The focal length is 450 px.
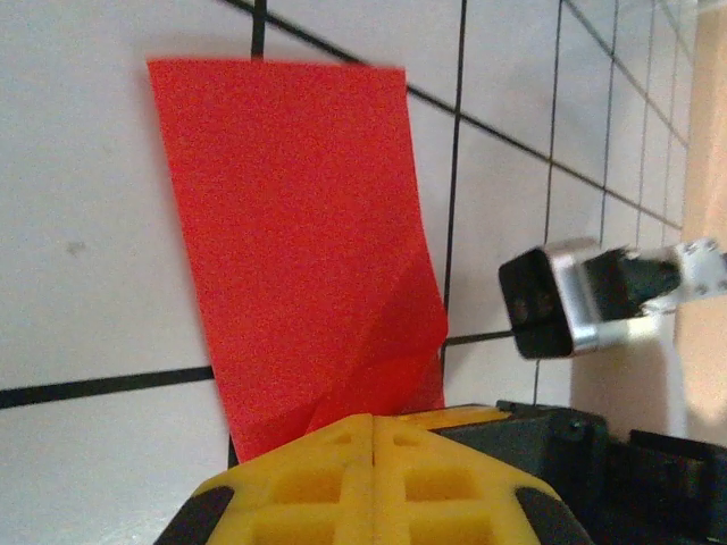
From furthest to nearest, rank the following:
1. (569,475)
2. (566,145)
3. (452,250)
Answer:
(566,145)
(452,250)
(569,475)

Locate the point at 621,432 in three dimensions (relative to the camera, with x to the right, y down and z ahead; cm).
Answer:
(8.9, 5.4, 15.3)

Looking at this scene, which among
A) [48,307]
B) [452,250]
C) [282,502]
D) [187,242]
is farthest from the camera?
[452,250]

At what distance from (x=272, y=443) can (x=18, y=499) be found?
0.202 feet

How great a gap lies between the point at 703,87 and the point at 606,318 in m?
0.594

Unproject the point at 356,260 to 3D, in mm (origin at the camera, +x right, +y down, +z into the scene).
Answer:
(-2, -5, 157)

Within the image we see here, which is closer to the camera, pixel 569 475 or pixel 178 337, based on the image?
pixel 178 337

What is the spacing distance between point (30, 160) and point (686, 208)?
2.201ft

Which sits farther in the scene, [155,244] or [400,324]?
[400,324]

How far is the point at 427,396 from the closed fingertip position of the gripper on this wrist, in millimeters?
100

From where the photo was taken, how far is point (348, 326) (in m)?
0.156

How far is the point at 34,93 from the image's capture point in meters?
0.090

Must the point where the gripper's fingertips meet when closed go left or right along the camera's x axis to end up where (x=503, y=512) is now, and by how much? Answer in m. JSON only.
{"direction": "right", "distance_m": 0.017}

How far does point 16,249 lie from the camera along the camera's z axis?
0.294 feet

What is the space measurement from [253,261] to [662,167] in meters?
0.496

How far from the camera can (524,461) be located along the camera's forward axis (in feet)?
0.417

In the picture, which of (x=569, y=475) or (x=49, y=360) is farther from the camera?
(x=569, y=475)

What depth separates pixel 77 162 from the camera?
9.6 cm

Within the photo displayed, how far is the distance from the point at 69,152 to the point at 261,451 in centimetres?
9.3

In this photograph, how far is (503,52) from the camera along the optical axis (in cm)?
22.0

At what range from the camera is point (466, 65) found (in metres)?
0.199

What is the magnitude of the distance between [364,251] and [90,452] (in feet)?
0.322

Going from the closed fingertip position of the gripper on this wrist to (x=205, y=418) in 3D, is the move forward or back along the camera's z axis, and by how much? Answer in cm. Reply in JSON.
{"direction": "forward", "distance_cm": 2.7}

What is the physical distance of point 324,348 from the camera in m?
0.149

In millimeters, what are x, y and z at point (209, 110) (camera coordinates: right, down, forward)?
(-39, -43, 116)

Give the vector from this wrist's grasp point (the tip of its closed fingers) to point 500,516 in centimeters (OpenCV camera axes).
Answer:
(1.7, -0.3, -3.6)

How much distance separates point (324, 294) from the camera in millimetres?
147
